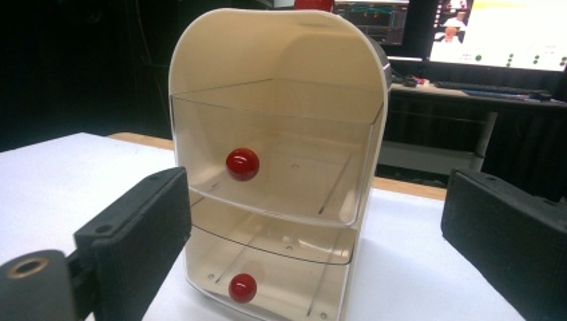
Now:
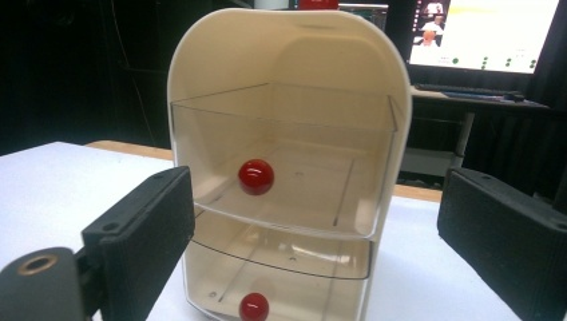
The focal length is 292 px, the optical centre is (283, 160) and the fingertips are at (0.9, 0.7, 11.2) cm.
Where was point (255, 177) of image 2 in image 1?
[241, 164]
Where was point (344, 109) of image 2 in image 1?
[344, 104]
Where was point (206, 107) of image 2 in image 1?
[207, 101]
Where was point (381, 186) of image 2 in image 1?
[360, 176]
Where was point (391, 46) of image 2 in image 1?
[369, 44]
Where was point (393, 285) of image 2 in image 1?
[389, 278]
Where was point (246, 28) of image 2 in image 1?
[245, 26]
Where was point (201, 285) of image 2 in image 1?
[200, 267]
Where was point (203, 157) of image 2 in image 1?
[203, 148]
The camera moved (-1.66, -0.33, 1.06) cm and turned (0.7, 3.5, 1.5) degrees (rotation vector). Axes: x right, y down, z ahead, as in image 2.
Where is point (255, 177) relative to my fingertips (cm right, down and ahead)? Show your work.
Match in image 1: (241, 164)
Lens distortion: small
Corrected for the turn = (241, 164) rotated by (-0.7, -3.5, -1.5) degrees = (223, 169)
Shift in x = 223 - 255 = -32 px
Pixels from centre = 223 - 283 = -60 px
Depth = (focal length * move right - pixels from centre * move ahead) / shift = (292 * (-1.66) - (-60) * 1.06) / (-32) = (-484.72 - (-63.6)) / (-32) = -421.12 / (-32) = 13.2 cm
Right of the camera = (x - centre x) * depth / focal length = (255 - 283) * 13.2 / 292 = -1.3 cm
Down from the camera = (y - centre y) * depth / focal length = (177 - 160) * 13.2 / 292 = 0.8 cm
Offset = (right, down, depth) - fingertips = (-1.3, 0.8, 13.2) - (0.9, 0.7, 11.2) = (-2.2, 0.1, 2.0) cm
Would closing now pinch that exact spot? no
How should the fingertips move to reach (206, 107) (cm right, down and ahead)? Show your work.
Match in image 1: (207, 101)
Lens distortion: small
Corrected for the turn = (207, 101) rotated by (-0.7, -3.5, -1.5) degrees = (186, 106)
Shift in x = 186 - 206 = -20 px
Pixels from centre = 186 - 283 = -97 px
Depth = (focal length * move right - pixels from centre * move ahead) / shift = (292 * (-1.66) - (-97) * 1.06) / (-20) = (-484.72 - (-102.82)) / (-20) = -381.9 / (-20) = 19.1 cm
Right of the camera = (x - centre x) * depth / focal length = (206 - 283) * 19.1 / 292 = -5.0 cm
Down from the camera = (y - centre y) * depth / focal length = (107 - 160) * 19.1 / 292 = -3.5 cm
Offset = (right, down, depth) - fingertips = (-5.0, -3.5, 19.1) - (0.9, 0.7, 11.2) = (-5.9, -4.2, 7.9) cm
Would closing now pinch that exact spot? no
